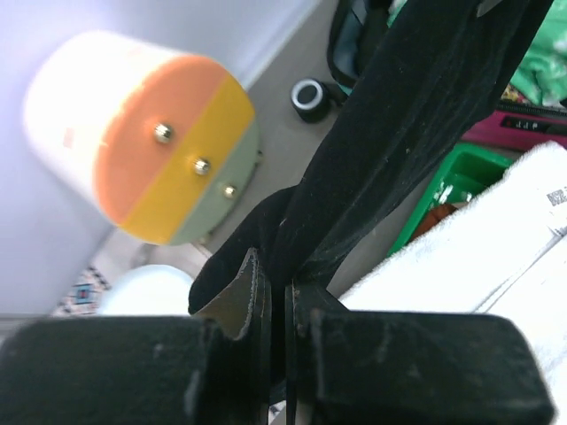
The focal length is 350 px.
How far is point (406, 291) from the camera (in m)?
0.378
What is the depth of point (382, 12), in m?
0.511
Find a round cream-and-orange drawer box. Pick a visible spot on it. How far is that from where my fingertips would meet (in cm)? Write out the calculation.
Where the fingertips would meet: at (276, 257), depth: about 14.9 cm
Round cream-and-orange drawer box: at (144, 126), depth: about 36.1 cm
Forward = object depth - fingertip depth = 36.1 - 14.9 = 21.2 cm
Right of the fingertips: about -14.2 cm
Down from the fingertips: about -11.0 cm
Total distance = sqrt(forward^2 + right^2 + down^2) = sqrt(21.2^2 + (-14.2)^2 + (-11.0)^2) = 27.8 cm
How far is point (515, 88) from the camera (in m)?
0.437
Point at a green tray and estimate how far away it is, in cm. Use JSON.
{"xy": [471, 168], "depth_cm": 43.0}
